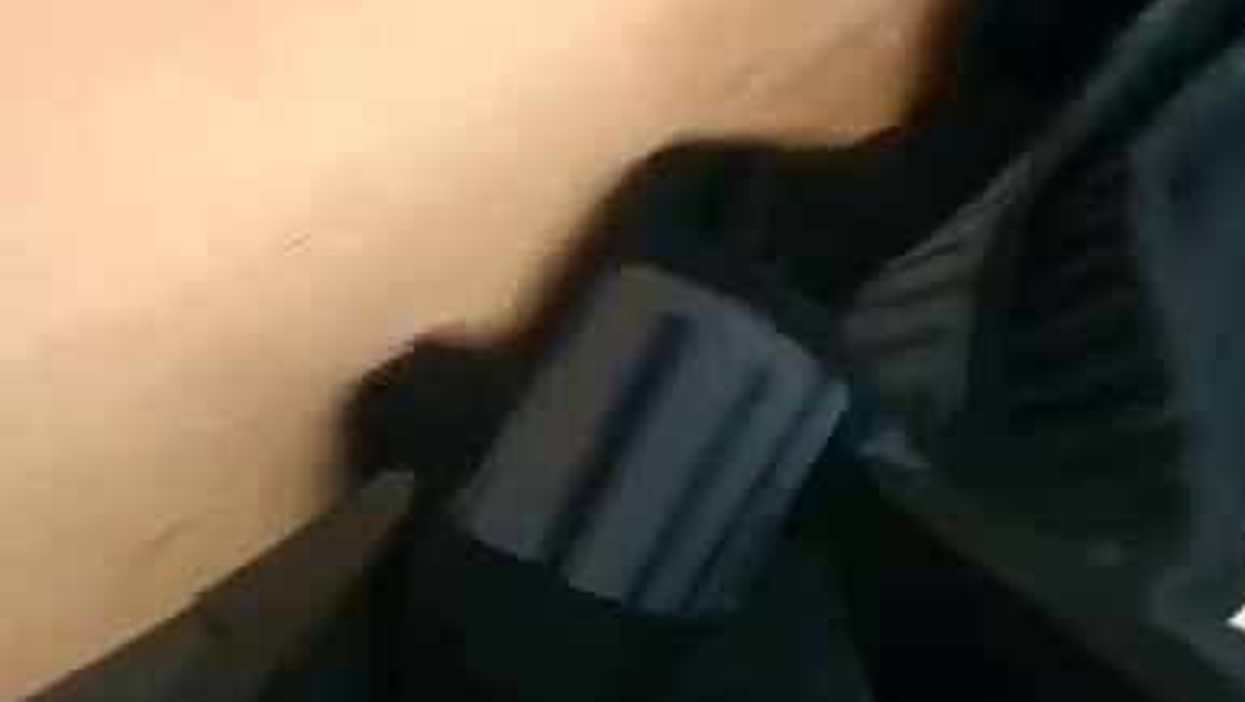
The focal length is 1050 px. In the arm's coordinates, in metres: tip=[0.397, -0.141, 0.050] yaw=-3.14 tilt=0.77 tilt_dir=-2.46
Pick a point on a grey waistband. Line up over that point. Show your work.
Grey waistband: pixel (664, 438)
Where the gripper would land: (622, 514)
Error right in the picture ≈ -0.006 m (measured in the arm's xy plane; from this camera angle, the point appears right of the landing spot)
Error up in the picture ≈ 0.008 m
Picture right, in the arm's axes = (cos(yaw), sin(yaw)) = (cos(-3.14), sin(-3.14)) = (-1.000, -0.002)
Picture up, in the arm's axes = (-sin(yaw), cos(yaw)) = (0.002, -1.000)
Move = error right * picture right + error up * picture up = -0.006 * (-1.000, -0.002) + 0.008 * (0.002, -1.000) = (0.006, -0.008) m
New position = tip + move = (0.397, -0.141) + (0.006, -0.008) = (0.403, -0.149) m
Length of the move = sqrt(0.006^2 + (-0.008)^2) = 0.010 m
Lined up already (within 0.02 m)? 0.010 < 0.02, so yes
